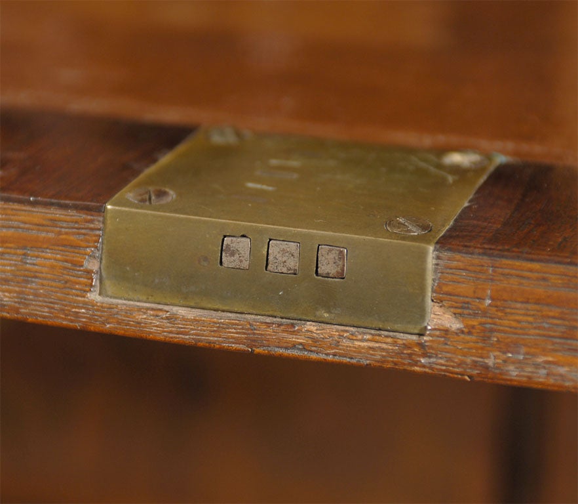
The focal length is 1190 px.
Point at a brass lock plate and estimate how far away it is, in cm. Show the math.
Position in the image: (289, 228)
Edges: (103, 238), (463, 205)
Apparent span = sqrt((463 - 103)**2 + (238 - 205)**2) = 362 px
Physical span ~ 6.1 cm
Depth = focal length * physical span / apparent span = 1190 * 6.1 / 362 = 20.1 cm
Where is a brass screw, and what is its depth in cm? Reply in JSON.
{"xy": [151, 195], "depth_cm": 20.7}
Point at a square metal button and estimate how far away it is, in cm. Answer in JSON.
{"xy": [283, 256], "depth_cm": 19.7}
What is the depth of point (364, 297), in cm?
19.7
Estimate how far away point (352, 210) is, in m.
0.203
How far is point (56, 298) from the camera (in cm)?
20.9
